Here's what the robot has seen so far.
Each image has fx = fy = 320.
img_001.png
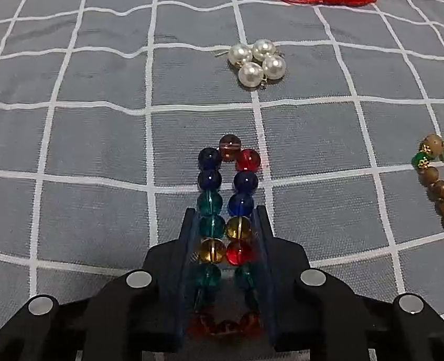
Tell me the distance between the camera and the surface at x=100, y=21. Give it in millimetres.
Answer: 162 mm
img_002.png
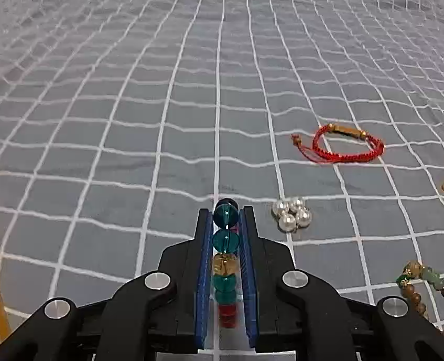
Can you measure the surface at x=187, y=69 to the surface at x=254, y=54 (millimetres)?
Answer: 108 mm
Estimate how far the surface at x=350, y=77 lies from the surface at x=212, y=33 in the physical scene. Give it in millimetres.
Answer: 220 mm
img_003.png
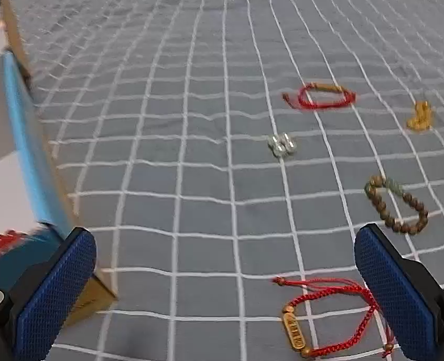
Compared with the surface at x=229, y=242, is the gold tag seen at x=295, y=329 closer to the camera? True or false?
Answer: true
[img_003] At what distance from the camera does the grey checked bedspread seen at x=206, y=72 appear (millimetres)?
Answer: 412 mm
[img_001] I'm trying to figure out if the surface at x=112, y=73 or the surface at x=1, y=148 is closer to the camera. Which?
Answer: the surface at x=1, y=148
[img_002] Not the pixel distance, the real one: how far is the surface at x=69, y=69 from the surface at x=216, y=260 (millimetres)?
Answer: 344 mm
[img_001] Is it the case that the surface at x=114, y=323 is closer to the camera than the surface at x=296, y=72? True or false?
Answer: true
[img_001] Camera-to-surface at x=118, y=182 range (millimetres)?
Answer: 129 mm
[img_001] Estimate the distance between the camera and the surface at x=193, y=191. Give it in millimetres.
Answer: 130 mm
